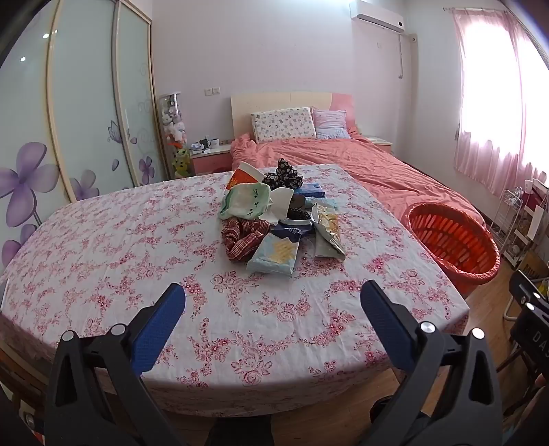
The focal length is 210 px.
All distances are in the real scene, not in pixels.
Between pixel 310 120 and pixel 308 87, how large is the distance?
48.3 cm

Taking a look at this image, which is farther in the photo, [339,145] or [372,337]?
[339,145]

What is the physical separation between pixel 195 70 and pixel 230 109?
64.9 centimetres

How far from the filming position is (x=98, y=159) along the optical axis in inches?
39.41

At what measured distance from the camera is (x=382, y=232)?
34.7 cm

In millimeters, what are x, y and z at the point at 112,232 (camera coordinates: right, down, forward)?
(-371, 18, 386)

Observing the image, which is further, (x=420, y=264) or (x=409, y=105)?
(x=409, y=105)

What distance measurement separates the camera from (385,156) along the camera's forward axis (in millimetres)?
1676

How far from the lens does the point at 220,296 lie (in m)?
0.253

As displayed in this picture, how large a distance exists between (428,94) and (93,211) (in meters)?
3.562

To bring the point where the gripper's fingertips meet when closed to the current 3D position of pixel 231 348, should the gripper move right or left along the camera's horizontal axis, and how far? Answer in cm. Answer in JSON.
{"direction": "left", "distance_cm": 4.3}

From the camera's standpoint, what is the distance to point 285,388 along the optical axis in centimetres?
16.6

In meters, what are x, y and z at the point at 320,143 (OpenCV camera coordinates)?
(0.476, -0.804, 1.960)

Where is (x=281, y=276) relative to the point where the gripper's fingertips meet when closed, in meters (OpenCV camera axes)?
(0.012, 0.035, 0.148)

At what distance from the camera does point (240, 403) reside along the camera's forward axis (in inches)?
7.08

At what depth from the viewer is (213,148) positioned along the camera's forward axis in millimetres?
2108

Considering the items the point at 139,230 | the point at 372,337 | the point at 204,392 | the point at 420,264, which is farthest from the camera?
the point at 139,230

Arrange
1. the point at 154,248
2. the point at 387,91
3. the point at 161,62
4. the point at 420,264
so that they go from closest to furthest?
the point at 420,264 → the point at 154,248 → the point at 161,62 → the point at 387,91

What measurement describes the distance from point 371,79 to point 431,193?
2.081 m

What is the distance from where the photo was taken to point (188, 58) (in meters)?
1.673

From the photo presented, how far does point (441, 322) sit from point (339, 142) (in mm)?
2084

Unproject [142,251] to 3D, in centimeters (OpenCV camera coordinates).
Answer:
(-23.5, 5.0, 32.7)

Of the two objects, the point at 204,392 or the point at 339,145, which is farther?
the point at 339,145

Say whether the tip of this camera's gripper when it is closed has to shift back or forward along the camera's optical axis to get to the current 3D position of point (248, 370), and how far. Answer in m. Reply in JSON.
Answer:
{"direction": "forward", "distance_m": 0.042}

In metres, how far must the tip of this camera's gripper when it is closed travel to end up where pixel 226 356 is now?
0.125

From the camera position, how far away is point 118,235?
372mm

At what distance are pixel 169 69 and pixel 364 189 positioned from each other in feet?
8.122
